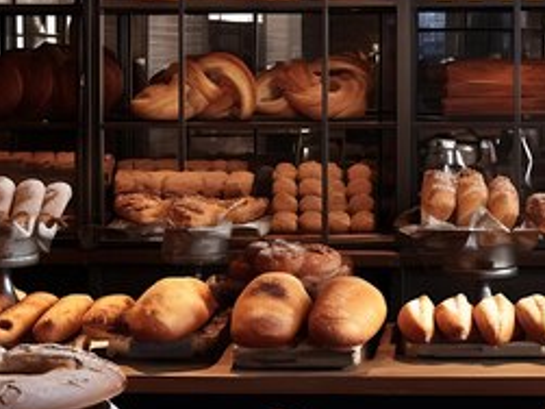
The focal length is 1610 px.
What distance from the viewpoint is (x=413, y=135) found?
5.20m

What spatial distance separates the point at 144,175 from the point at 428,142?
100 centimetres

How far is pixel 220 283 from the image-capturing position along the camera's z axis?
11.2 feet

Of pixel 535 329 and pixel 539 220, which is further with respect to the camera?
pixel 539 220

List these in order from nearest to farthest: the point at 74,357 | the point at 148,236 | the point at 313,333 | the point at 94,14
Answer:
the point at 74,357, the point at 313,333, the point at 148,236, the point at 94,14

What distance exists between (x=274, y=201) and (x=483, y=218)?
2.06 metres

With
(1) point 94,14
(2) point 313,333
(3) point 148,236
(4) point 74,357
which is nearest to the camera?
(4) point 74,357

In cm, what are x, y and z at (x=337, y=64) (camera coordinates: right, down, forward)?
(22, -47, 540)

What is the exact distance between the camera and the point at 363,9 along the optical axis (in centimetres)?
535

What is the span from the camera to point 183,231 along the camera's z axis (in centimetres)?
344

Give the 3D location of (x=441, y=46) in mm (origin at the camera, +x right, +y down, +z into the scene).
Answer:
(625, -581, 5915)

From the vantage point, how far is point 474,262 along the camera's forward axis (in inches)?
129

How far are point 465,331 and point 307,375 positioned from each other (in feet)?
1.13

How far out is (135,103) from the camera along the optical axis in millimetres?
5351

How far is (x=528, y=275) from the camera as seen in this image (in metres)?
5.13

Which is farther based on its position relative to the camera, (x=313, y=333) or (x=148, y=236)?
(x=148, y=236)

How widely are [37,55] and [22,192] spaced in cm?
218

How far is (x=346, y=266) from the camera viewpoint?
3366mm

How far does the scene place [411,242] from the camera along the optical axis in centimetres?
350

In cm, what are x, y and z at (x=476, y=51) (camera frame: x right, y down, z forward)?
(75, -56, 590)

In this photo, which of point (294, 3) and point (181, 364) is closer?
point (181, 364)

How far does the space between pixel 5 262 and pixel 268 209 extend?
214cm

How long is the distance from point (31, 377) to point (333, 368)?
841mm
